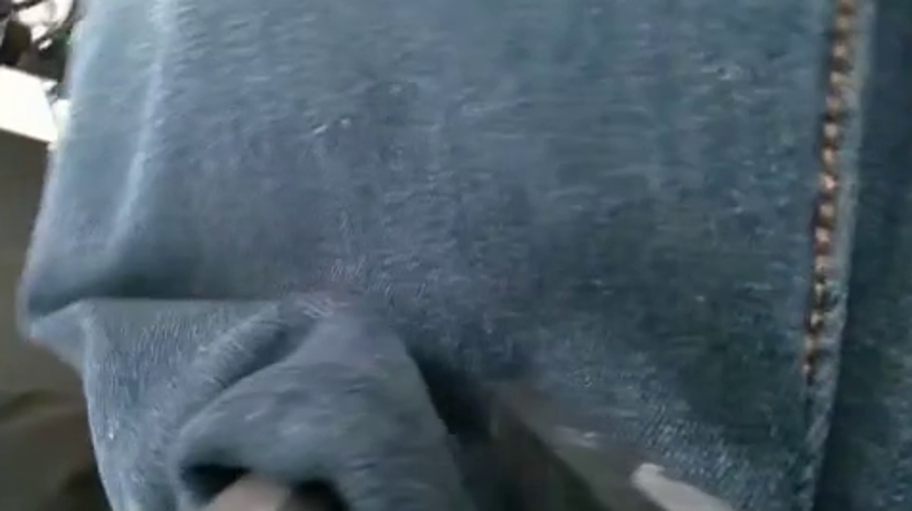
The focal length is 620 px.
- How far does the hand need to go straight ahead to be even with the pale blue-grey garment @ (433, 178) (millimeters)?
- ~25 mm
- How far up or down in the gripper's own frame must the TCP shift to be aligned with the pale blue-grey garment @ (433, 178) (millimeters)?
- up by 37 mm
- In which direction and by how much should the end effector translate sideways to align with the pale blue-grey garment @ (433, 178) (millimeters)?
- right by 1 mm
